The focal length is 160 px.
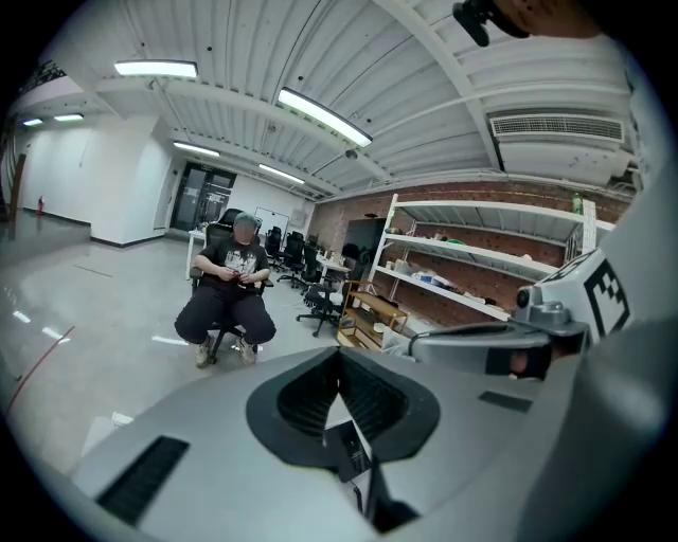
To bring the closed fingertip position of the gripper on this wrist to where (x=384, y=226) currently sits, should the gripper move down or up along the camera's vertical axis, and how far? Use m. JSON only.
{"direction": "up", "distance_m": 0.729}

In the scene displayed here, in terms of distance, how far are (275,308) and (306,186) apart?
382.4 cm

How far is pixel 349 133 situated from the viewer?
1.56 metres

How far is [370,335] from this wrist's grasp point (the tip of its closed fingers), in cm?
190.5

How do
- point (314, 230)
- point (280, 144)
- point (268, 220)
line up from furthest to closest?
1. point (314, 230)
2. point (268, 220)
3. point (280, 144)

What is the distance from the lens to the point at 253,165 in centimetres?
359.1

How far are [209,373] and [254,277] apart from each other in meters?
0.79

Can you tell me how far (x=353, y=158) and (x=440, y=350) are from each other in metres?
2.60

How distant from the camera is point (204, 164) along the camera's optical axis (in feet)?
11.03

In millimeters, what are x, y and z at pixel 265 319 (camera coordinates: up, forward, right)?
(-314, 988, -488)

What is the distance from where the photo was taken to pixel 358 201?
3.62 meters

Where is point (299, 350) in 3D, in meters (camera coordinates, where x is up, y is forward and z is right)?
(-0.796, 1.493, -0.398)

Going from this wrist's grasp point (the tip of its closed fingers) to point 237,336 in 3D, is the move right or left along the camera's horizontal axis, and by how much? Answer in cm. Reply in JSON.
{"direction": "left", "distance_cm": 88.9}

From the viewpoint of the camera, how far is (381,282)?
263.1 cm

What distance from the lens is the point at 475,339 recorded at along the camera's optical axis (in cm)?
9.0

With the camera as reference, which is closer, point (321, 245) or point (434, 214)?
point (434, 214)

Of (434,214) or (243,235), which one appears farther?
(434,214)

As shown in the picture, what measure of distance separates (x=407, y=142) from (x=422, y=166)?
0.61 metres

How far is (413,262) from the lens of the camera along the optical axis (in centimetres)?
220.8

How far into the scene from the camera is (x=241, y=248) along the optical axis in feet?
3.97

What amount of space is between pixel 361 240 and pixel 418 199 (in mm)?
1159

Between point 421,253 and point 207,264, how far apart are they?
2412 millimetres

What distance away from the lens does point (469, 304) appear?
3.432 feet

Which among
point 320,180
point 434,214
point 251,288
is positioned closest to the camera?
point 251,288

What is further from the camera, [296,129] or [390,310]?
[296,129]

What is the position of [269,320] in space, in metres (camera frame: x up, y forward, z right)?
(-0.326, 1.007, -0.467)

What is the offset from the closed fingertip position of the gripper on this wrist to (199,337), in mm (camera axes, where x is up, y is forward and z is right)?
(-364, 681, -896)
